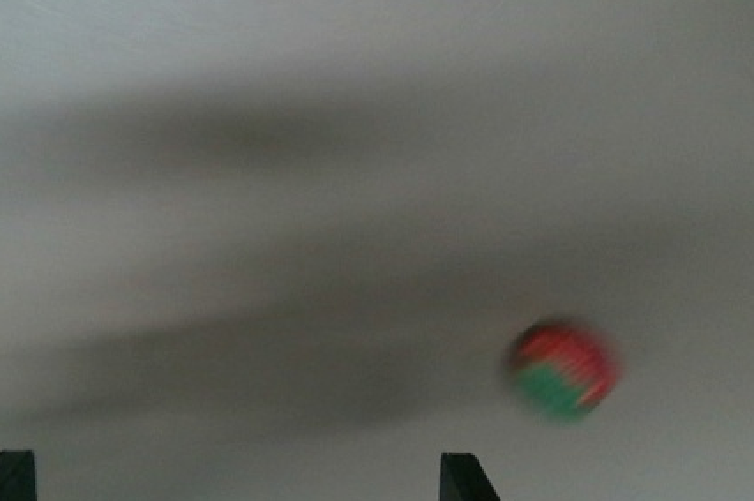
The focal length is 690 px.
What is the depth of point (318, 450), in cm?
24.6
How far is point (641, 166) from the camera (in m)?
0.235
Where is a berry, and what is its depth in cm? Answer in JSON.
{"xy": [560, 369], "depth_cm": 23.2}
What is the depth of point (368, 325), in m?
0.235
